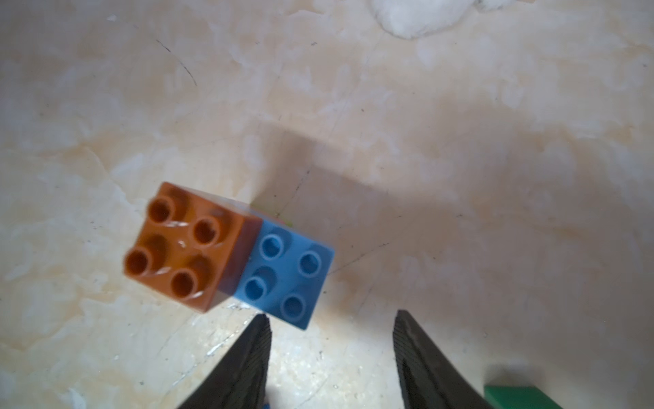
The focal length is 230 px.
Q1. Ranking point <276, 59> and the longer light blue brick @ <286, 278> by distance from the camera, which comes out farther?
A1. point <276, 59>

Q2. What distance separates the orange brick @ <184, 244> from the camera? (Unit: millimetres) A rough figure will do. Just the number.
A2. 75

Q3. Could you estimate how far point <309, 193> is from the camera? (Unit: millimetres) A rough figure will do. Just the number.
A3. 155

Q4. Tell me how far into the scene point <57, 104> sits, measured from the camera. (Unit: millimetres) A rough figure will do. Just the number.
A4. 168

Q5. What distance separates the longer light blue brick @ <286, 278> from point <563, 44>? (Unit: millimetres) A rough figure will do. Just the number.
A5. 239

